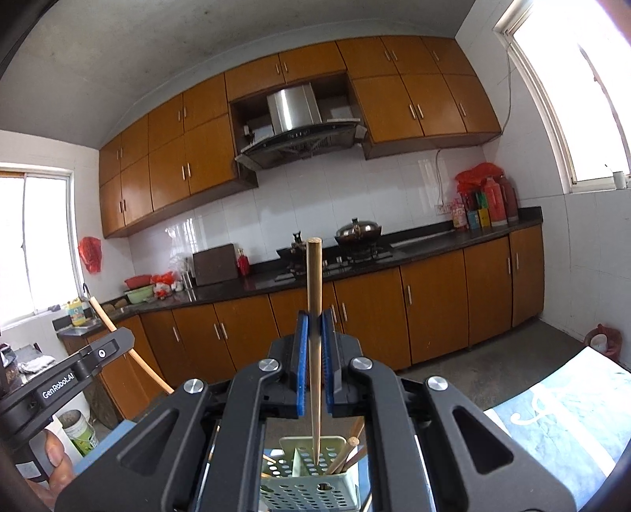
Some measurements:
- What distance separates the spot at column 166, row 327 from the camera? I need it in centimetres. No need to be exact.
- 151 centimetres.
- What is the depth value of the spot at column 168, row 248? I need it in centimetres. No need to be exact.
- 209 centimetres, roughly.
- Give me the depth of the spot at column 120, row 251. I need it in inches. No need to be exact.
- Roughly 79 inches.
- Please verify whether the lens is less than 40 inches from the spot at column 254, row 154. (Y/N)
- N.
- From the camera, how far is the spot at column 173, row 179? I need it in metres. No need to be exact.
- It's about 1.60 metres away.
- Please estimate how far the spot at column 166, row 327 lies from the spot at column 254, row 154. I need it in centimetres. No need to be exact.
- Just about 140 centimetres.
